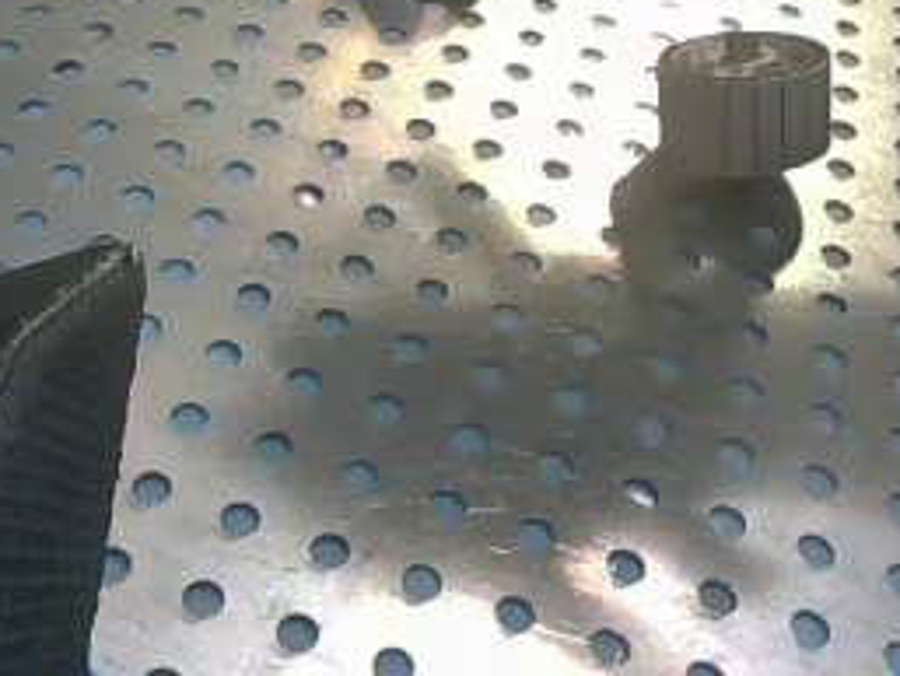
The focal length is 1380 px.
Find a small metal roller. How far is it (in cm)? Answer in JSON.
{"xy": [740, 92], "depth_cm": 27.8}
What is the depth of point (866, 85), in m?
0.318
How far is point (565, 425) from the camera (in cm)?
22.9
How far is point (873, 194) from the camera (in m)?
0.285
